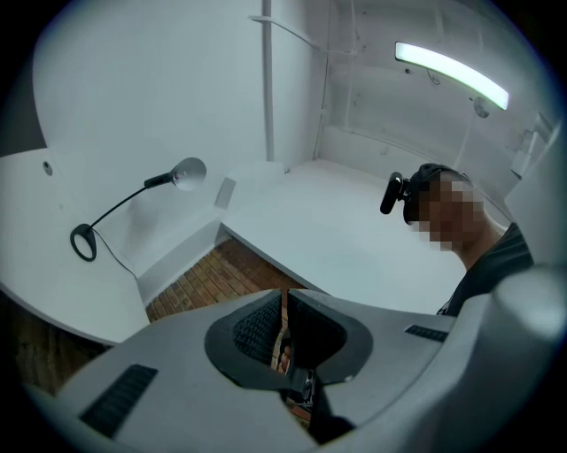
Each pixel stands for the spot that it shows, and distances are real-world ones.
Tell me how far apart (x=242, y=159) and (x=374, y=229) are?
106.4cm

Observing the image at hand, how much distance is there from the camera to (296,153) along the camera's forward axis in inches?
52.48

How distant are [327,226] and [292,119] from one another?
1032mm

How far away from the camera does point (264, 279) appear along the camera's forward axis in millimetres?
713

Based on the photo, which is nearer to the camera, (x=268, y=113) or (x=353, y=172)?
(x=268, y=113)

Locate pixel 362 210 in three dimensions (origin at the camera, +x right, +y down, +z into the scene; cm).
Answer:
(61.9, -10.4, 92.8)

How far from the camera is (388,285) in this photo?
0.526 meters

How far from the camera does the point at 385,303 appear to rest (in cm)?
46.7

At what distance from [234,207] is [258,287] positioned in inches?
21.42

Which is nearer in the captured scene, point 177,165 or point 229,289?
point 177,165

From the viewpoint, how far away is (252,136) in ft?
2.933

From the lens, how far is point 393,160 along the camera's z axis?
45.80 inches

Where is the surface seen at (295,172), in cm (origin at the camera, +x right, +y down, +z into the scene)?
(14.4, -53.9, 135.7)

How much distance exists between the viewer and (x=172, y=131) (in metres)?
0.480

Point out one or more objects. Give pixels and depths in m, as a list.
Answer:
- desk lamp (188,174): 0.472 m

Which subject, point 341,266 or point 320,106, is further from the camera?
point 320,106

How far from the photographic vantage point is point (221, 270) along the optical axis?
743 millimetres

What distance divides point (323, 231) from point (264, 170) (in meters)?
0.628
